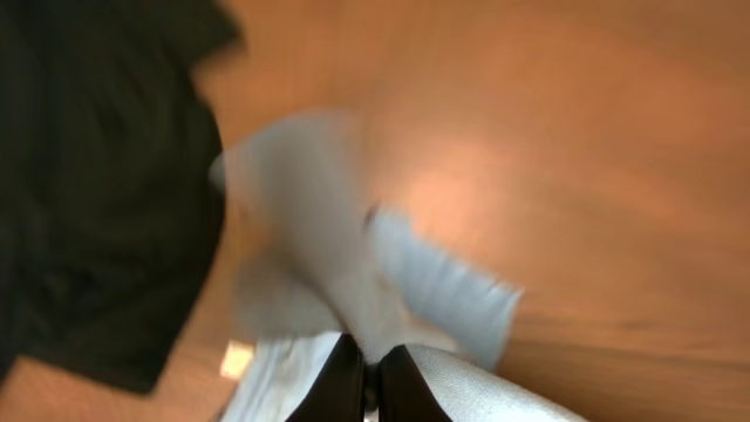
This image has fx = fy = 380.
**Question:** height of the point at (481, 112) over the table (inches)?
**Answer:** roughly 0.0 inches

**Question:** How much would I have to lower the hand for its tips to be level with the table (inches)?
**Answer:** roughly 8.9 inches

